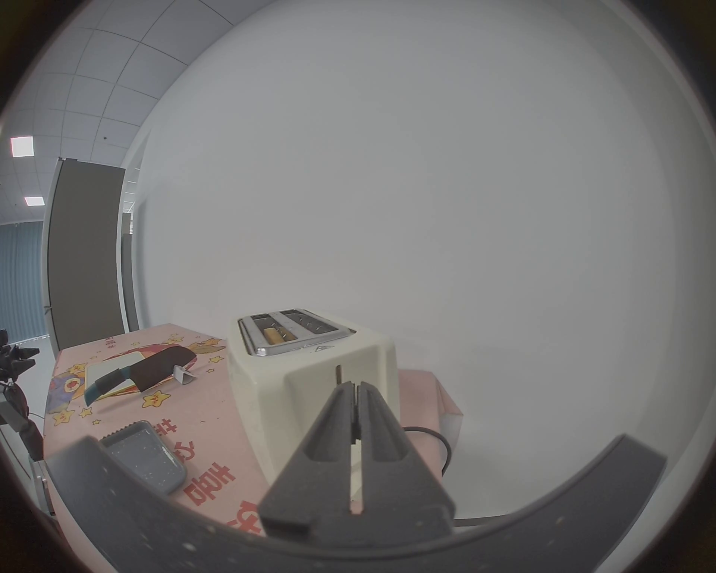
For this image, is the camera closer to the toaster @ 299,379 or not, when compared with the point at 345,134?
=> Yes
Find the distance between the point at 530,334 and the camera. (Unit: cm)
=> 31.2 cm
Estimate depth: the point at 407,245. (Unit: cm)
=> 37.6 cm
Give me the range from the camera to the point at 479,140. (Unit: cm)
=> 30.3 cm
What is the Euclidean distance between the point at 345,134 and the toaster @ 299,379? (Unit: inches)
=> 19.6 in
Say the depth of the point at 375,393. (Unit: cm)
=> 7.8 cm
